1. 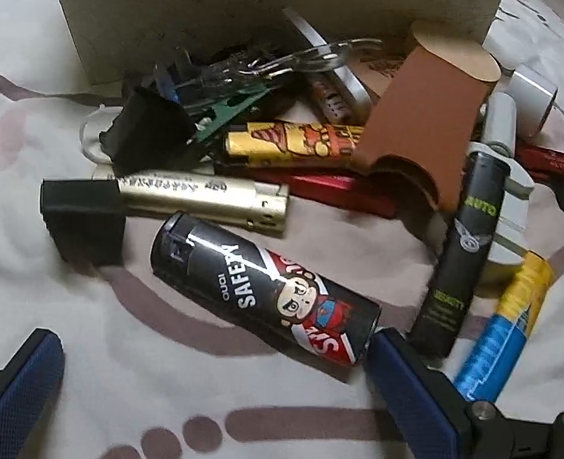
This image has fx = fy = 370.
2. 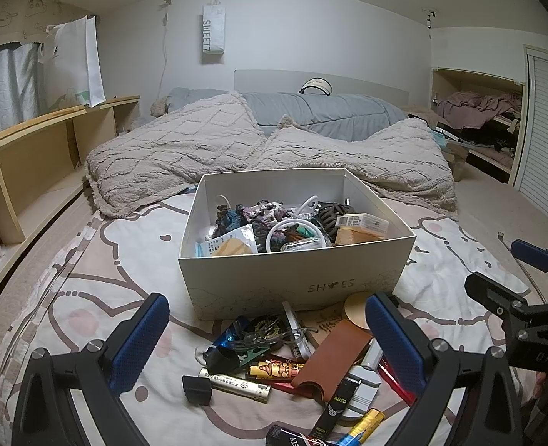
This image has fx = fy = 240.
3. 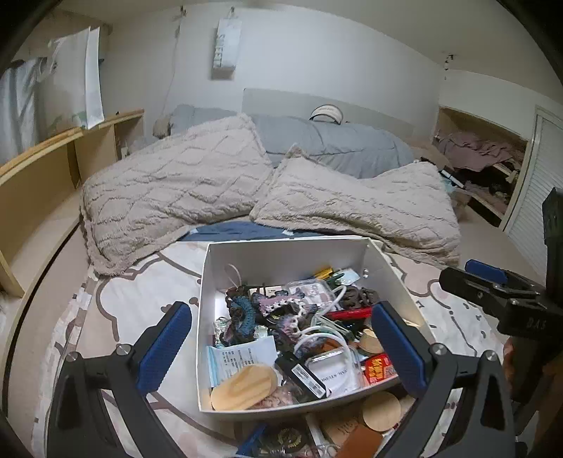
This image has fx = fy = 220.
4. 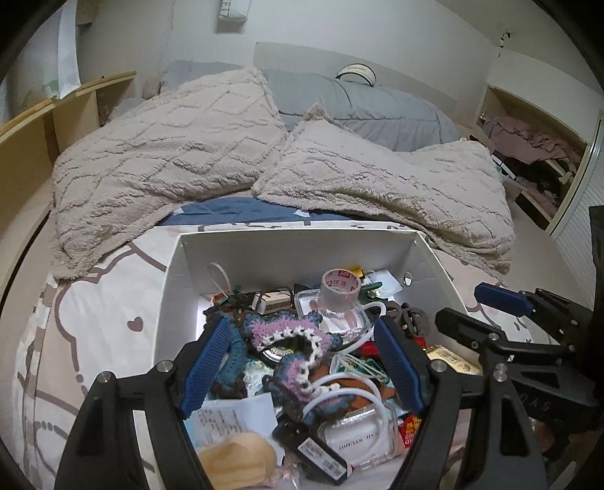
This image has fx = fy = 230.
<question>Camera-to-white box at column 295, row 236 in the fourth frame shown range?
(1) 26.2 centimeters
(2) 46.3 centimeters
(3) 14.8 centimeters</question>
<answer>(1) 26.2 centimeters</answer>
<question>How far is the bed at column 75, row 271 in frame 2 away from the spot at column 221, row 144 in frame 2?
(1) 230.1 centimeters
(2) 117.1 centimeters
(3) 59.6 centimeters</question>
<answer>(3) 59.6 centimeters</answer>
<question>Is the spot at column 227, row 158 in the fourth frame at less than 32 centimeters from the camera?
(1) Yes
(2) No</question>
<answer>(2) No</answer>
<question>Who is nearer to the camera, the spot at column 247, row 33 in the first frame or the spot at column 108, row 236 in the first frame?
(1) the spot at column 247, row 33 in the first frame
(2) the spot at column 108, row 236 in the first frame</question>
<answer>(2) the spot at column 108, row 236 in the first frame</answer>
